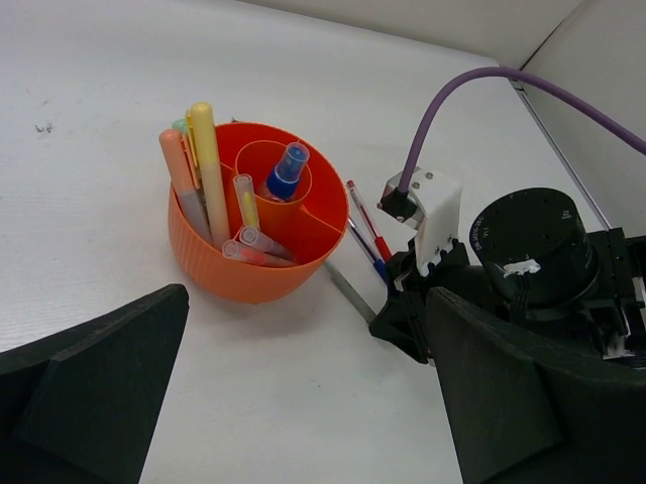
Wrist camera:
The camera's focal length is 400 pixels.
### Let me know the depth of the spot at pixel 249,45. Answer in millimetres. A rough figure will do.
550

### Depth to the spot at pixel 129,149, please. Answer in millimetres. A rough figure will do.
400

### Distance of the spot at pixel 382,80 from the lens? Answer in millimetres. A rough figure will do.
629

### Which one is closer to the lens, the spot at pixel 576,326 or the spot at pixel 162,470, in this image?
spot at pixel 576,326

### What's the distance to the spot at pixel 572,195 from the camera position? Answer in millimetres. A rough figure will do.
677

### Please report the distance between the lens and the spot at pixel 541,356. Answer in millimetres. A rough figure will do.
80

